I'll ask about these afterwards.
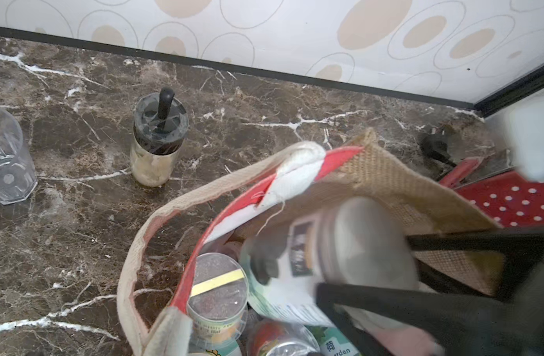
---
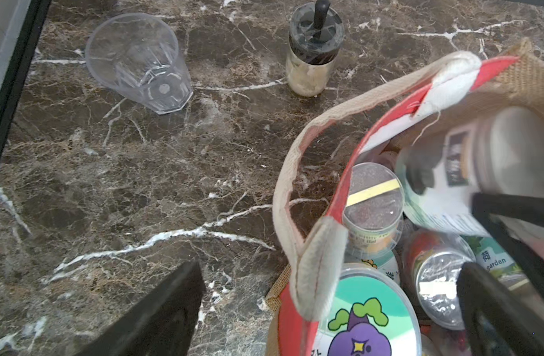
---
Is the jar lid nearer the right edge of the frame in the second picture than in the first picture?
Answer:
yes
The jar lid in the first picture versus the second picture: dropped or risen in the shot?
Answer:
dropped
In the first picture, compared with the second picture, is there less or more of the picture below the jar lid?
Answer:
less
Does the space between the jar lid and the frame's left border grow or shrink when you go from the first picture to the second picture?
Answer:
grow
